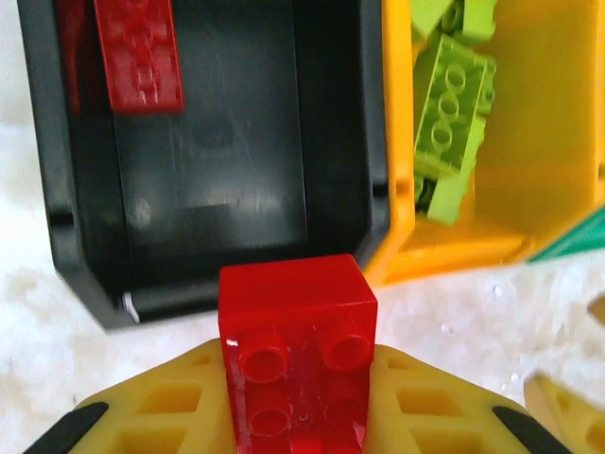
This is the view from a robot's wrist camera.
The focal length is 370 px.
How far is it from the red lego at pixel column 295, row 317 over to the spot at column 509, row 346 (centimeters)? roughly 27.4 cm
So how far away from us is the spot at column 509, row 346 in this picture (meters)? roughly 0.281 m
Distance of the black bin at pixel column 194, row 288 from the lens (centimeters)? roughly 16.6 cm
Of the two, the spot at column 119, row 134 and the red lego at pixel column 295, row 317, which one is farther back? the spot at column 119, row 134
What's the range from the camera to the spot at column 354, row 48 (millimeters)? roughly 143 mm
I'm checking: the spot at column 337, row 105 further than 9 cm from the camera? yes
